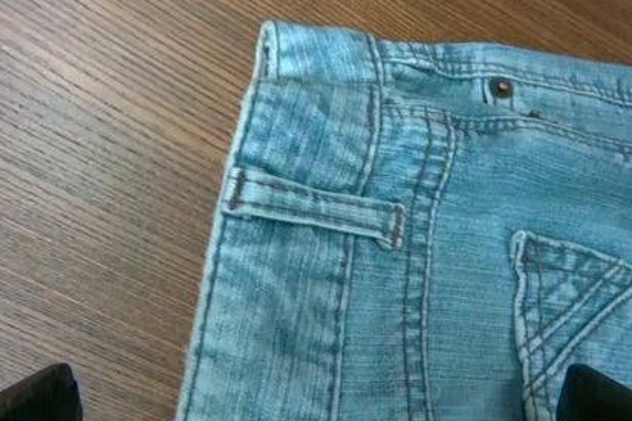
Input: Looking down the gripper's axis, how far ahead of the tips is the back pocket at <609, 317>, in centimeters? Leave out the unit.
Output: 7.4
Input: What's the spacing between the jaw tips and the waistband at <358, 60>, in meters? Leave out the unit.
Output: 0.122
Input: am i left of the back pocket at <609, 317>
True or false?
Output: true
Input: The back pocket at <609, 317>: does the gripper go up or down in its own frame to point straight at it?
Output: down
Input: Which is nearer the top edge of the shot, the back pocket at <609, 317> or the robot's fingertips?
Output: the back pocket at <609, 317>
